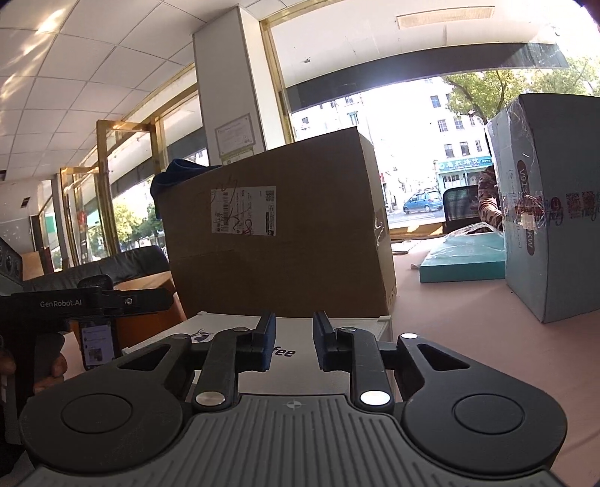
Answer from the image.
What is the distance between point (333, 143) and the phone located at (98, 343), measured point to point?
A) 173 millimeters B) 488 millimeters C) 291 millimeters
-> B
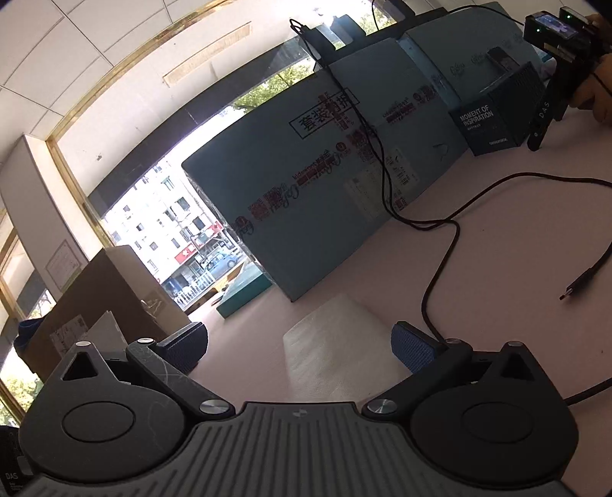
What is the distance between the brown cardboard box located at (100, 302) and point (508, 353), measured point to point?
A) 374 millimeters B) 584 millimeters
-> B
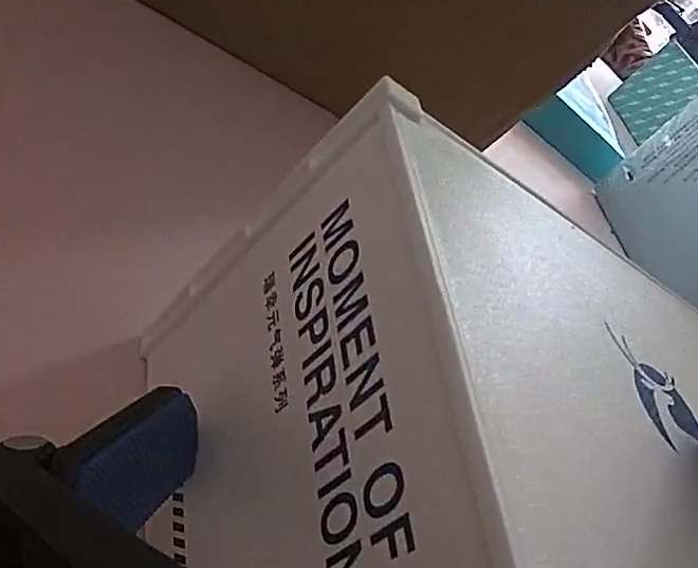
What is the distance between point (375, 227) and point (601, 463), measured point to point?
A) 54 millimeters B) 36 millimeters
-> A
